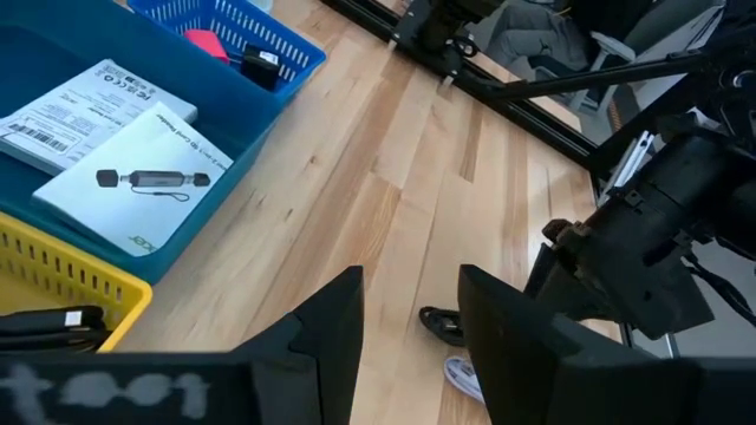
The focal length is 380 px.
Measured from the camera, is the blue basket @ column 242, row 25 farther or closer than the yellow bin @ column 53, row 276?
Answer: farther
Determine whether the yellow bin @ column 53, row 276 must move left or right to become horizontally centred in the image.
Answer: right
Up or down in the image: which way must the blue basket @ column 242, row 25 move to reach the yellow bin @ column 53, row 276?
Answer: down
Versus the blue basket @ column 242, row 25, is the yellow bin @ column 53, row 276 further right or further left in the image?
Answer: left
